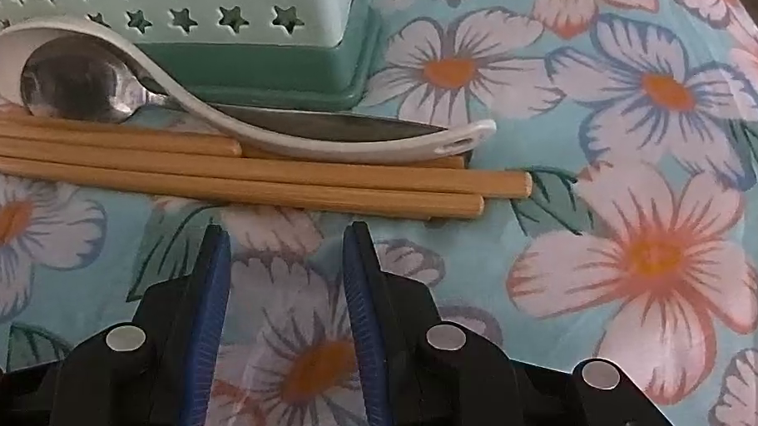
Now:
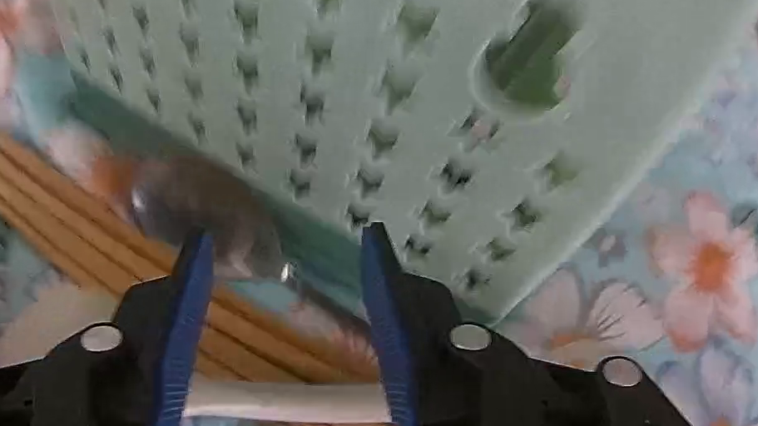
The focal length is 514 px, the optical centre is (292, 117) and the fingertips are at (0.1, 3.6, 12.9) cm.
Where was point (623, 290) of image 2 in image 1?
[485, 15]
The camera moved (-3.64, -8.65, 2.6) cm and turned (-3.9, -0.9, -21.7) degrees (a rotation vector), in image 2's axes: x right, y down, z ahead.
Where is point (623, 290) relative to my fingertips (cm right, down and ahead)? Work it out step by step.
Match in image 1: (485, 15)
Lens distortion: too large to triangulate
Depth ≈ 15.4 cm
Right of the camera ≈ 12.3 cm
Down from the camera ≈ 6.5 cm
Offset = (right, down, depth) - fingertips = (12.3, 6.5, 15.4) - (0.1, 3.6, 12.9) = (12.2, 2.9, 2.5) cm
Would the fingertips close on that exact spot? no
